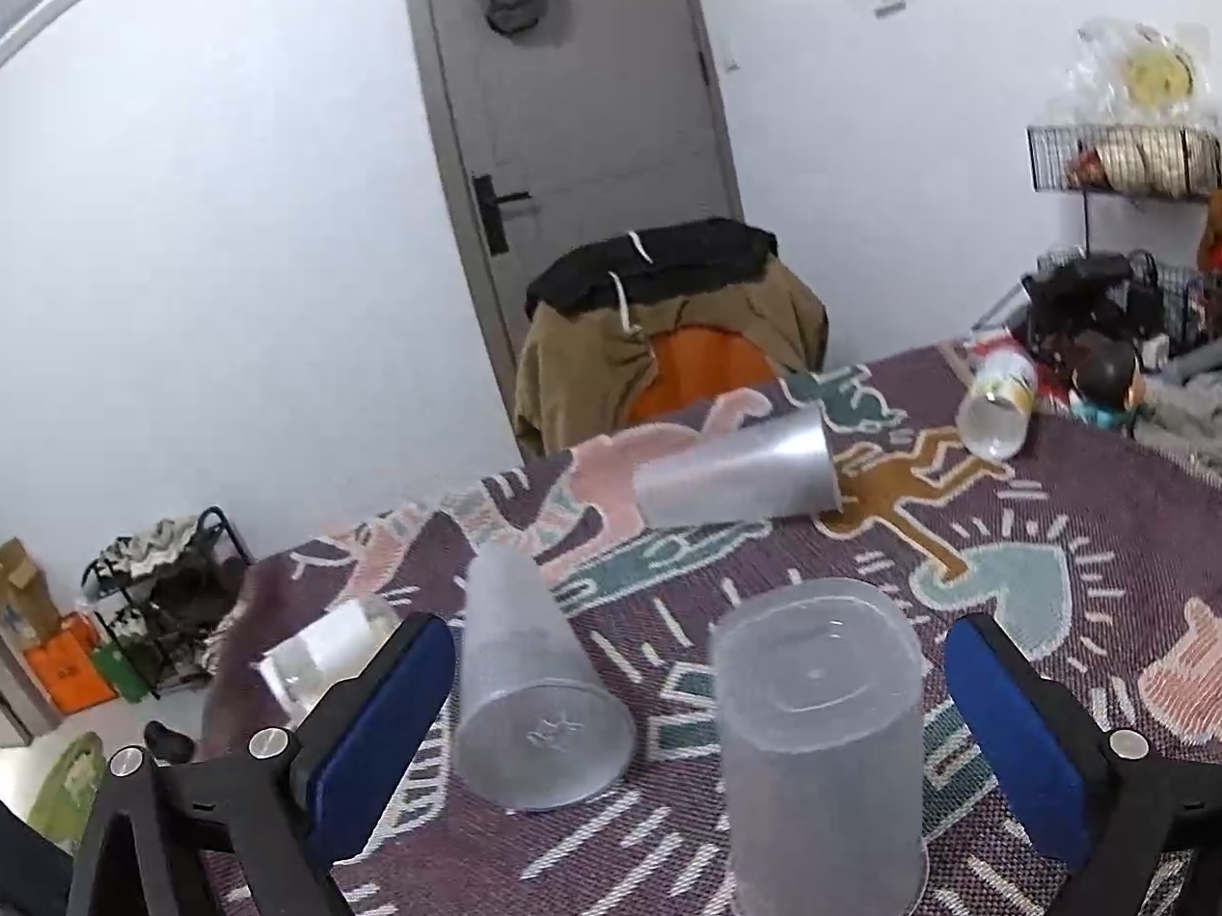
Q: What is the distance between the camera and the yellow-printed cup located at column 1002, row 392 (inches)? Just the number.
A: 17.5
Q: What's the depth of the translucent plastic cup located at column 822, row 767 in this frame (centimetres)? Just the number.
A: 12.5
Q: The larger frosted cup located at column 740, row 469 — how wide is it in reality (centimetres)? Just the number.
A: 6.9
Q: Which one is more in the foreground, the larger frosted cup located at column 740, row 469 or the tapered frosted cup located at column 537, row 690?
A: tapered frosted cup
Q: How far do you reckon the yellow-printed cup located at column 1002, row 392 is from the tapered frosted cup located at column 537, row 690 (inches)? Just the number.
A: 16.2
